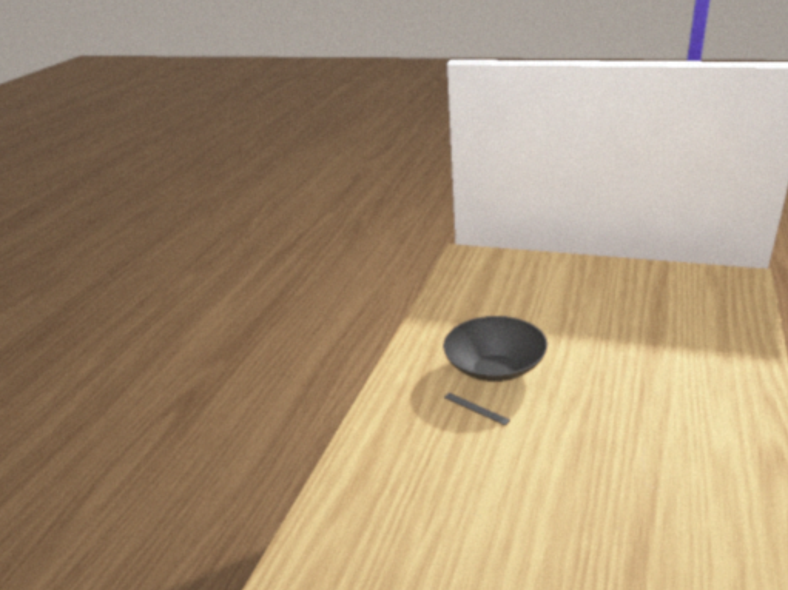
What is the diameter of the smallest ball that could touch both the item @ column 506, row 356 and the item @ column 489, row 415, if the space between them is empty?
about 28 mm
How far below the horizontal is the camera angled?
about 30 degrees
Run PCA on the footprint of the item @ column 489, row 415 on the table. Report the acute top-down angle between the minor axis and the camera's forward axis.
about 41 degrees
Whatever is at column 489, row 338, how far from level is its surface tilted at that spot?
about 41 degrees
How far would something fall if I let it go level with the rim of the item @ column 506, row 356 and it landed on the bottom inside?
about 38 mm
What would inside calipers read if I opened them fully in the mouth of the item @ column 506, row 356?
about 128 mm
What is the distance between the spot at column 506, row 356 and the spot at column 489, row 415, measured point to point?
about 120 mm
